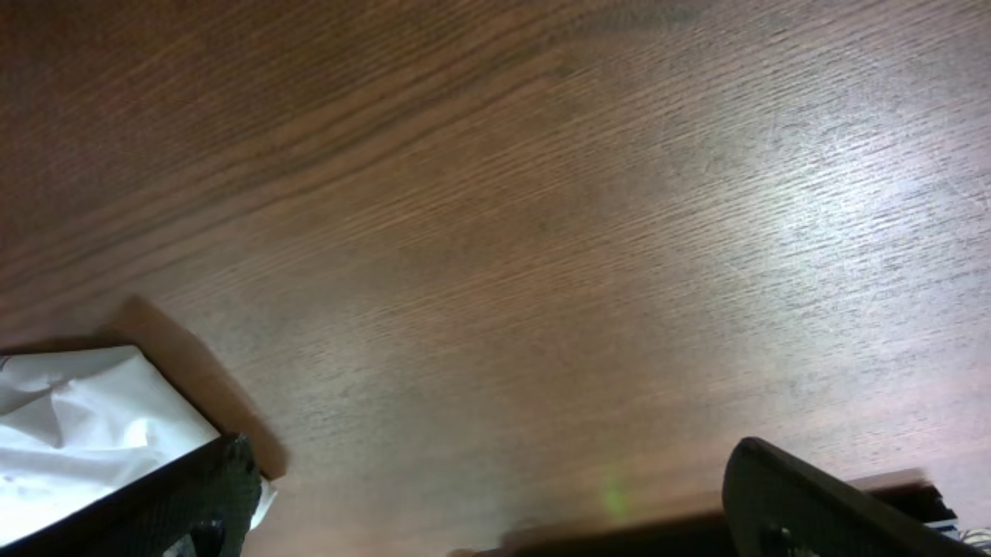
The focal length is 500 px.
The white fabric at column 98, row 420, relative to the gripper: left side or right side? Left
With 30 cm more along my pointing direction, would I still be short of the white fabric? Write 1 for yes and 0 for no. 0
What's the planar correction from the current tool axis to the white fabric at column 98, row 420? Left by 21.2 cm, down by 11.0 cm
